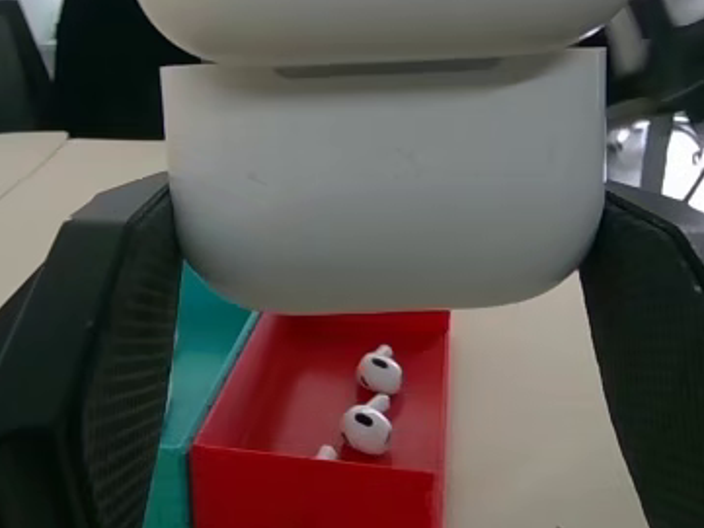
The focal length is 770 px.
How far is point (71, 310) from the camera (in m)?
0.067
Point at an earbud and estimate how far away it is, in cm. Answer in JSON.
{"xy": [379, 373], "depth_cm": 34.3}
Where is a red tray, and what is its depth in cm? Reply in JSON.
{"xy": [275, 400], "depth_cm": 34.5}
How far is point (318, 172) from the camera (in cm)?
8.7
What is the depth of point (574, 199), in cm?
8.4
